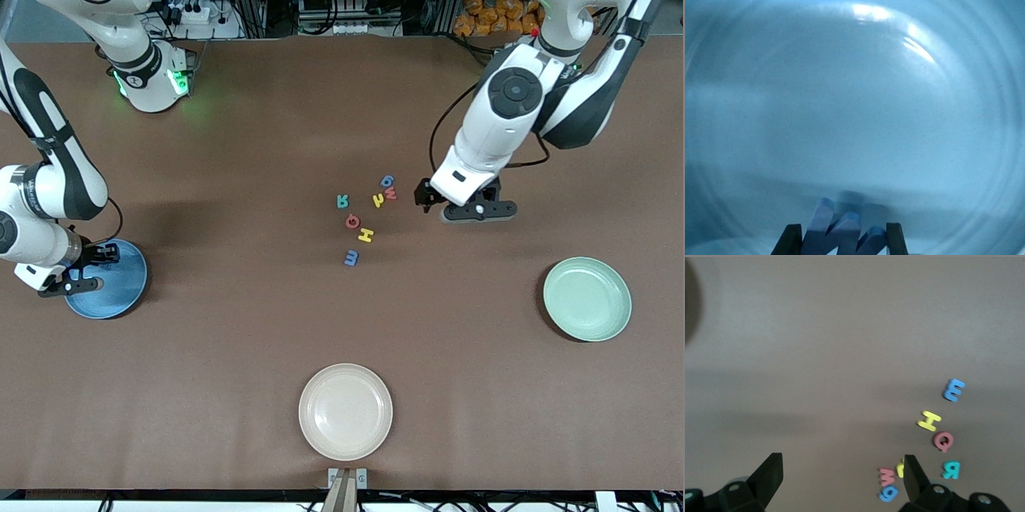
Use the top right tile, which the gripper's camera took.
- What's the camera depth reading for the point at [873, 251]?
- 144 mm
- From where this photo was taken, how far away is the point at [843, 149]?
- 155 mm
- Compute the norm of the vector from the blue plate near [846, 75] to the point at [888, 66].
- 20 mm
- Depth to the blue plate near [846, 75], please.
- 144 mm
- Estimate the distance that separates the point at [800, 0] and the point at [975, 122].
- 97 mm
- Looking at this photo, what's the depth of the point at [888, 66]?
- 141 mm
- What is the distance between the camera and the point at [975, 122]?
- 146 mm
